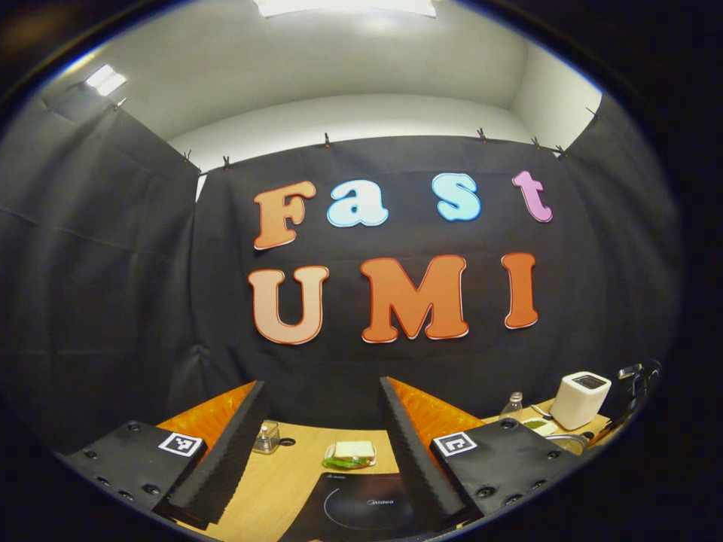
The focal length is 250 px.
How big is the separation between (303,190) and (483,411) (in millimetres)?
1205

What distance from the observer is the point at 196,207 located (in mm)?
926

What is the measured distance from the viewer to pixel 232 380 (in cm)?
71.6

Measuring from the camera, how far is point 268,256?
0.827 meters

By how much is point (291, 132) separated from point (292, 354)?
2.560m

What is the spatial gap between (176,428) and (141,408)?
2.329 feet

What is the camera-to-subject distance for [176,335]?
1.993 ft

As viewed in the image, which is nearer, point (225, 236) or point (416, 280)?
point (416, 280)

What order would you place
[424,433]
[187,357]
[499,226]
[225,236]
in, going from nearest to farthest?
[424,433] < [187,357] < [499,226] < [225,236]

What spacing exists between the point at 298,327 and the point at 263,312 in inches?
5.54

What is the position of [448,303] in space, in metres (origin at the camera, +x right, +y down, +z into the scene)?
(0.276, 0.114, 0.710)

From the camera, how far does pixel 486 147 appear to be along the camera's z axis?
0.898 m

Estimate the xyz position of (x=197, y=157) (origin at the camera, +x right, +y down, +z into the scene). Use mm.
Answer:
(-2015, -1705, 2200)

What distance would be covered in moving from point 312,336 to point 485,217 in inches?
30.25

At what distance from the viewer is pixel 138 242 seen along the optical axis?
53.9cm

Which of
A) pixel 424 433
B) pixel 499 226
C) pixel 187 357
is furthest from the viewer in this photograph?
pixel 499 226

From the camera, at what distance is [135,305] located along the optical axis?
0.471 metres

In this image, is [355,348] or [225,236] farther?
[225,236]

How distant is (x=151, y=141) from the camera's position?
61.4cm

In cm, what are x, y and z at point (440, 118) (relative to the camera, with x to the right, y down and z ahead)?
(98.8, -189.7, 204.3)

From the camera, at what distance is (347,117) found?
2.118 metres

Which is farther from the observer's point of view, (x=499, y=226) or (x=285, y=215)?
(x=285, y=215)

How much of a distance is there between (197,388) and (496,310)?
1051mm
